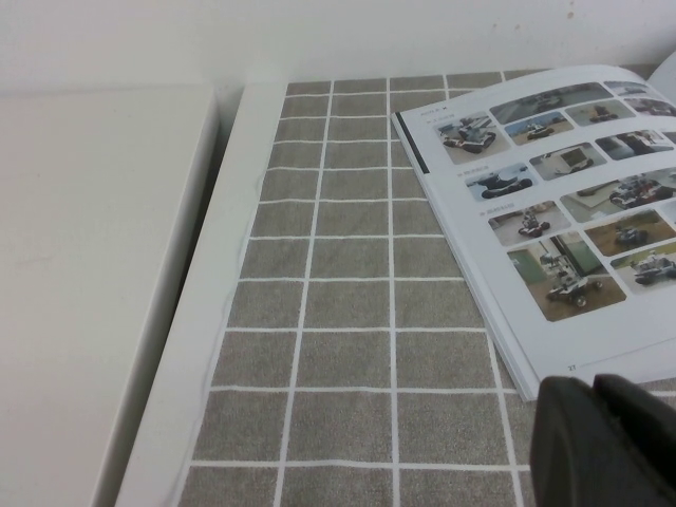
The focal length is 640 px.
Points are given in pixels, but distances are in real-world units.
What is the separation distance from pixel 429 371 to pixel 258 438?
0.287ft

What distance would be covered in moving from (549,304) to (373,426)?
0.380 feet

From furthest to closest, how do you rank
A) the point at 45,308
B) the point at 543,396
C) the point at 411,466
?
the point at 45,308, the point at 411,466, the point at 543,396

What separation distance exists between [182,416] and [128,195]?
0.207 metres

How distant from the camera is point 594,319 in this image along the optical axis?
1.046 feet

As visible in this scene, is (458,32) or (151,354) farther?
(458,32)

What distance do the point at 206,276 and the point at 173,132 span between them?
7.50 inches

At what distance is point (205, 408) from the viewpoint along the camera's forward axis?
303 millimetres

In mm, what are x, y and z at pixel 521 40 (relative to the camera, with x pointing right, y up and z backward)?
(158, 187, -544)

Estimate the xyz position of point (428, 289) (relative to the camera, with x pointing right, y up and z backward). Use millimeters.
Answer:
(52, -16, -354)

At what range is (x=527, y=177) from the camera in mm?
417

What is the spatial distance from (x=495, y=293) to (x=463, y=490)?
118 millimetres

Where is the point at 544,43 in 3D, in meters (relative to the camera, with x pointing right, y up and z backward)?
(0.178, 0.185, -0.546)

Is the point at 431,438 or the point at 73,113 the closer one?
the point at 431,438

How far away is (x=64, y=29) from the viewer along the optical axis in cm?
54.2

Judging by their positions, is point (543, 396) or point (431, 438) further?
point (431, 438)

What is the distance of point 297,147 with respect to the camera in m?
0.486

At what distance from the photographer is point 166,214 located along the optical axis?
43.2 cm

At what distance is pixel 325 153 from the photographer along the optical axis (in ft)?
1.563

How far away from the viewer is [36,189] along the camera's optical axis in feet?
1.538

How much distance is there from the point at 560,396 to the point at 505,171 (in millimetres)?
346

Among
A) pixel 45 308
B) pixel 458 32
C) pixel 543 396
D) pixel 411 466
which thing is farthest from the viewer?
pixel 458 32

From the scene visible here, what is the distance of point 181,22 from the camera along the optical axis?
0.536 m
